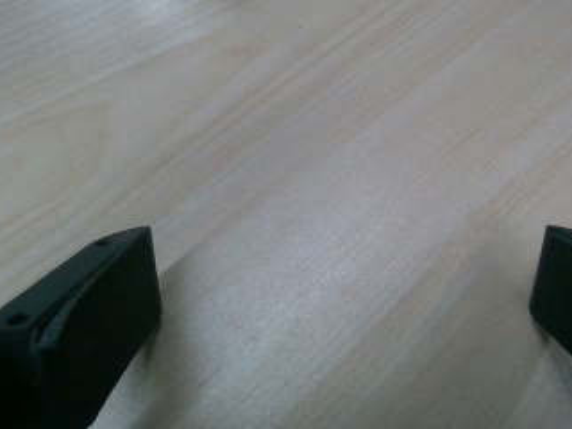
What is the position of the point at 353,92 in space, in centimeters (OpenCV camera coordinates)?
(2.6, -4.7, 14.6)

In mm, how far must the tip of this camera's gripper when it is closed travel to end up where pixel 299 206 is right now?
19

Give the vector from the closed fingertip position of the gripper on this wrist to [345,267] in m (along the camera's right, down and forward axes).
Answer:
(0.003, 0.008, 0.003)

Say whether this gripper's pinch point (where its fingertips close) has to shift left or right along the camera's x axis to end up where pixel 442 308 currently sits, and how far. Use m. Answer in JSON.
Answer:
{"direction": "right", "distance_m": 0.031}

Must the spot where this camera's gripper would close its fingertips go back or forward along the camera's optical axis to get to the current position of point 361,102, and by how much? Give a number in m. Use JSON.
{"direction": "forward", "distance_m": 0.031}

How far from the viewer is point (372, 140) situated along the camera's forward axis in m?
0.136

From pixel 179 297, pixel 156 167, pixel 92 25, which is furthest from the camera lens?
pixel 92 25

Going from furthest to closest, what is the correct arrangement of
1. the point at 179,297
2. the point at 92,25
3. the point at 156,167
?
the point at 92,25
the point at 156,167
the point at 179,297

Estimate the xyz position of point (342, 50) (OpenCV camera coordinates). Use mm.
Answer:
(23, -67, 157)

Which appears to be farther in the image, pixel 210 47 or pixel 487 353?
pixel 210 47

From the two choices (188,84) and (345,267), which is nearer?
(345,267)

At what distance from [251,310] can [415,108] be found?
9.4 cm

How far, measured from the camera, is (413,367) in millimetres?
105

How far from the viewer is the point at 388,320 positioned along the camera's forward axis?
0.111m

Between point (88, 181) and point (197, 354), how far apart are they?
69 millimetres

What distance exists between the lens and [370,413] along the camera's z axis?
3.93 inches

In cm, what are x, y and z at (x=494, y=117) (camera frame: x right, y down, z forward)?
(7.7, -3.6, 13.9)

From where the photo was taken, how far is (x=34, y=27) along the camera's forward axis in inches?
6.73

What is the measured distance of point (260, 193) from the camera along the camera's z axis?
0.127 metres

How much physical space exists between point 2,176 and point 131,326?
0.090 metres

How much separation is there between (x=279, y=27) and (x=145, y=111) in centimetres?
6.7

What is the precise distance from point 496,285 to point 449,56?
0.095 meters

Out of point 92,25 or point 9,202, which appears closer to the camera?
point 9,202

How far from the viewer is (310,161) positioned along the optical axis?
5.19 inches

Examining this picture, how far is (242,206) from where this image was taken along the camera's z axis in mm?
125

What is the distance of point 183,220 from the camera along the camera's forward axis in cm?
12.3

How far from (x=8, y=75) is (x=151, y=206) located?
3.53 inches
